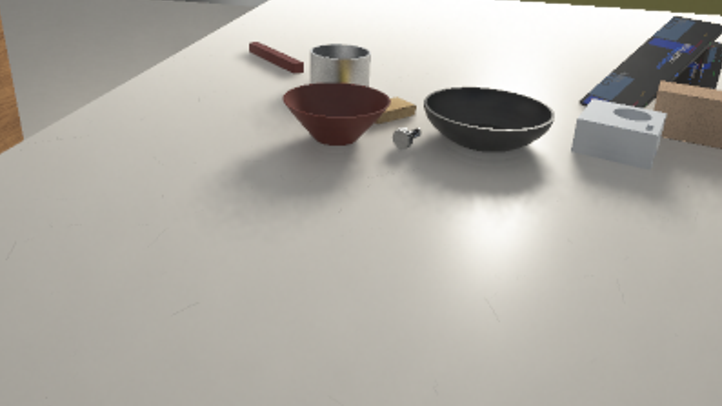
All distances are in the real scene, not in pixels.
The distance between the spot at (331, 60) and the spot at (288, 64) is 4 in.
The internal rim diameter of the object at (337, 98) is 4 in.
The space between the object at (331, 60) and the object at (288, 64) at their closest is 1 in.
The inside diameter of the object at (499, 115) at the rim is 5 in.
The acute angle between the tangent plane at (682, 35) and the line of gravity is 64 degrees.
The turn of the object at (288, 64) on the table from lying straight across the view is 53 degrees.
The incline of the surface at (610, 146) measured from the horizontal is 90 degrees.
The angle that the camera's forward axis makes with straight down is 61 degrees.
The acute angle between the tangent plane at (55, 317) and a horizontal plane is 0 degrees.
